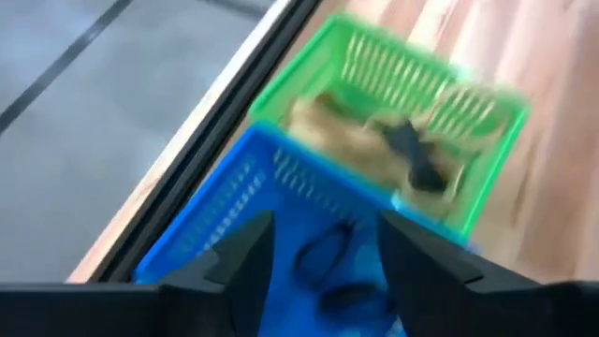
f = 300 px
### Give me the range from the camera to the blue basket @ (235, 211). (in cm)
About 21 centimeters.

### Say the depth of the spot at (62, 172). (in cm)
About 118 centimeters.

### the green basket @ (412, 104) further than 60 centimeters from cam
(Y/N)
N.

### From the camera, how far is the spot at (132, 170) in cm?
About 118 centimeters.

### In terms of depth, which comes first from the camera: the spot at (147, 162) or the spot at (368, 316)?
The spot at (368, 316).

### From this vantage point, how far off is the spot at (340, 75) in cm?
About 27 centimeters.

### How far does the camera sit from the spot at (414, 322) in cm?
About 8 centimeters.

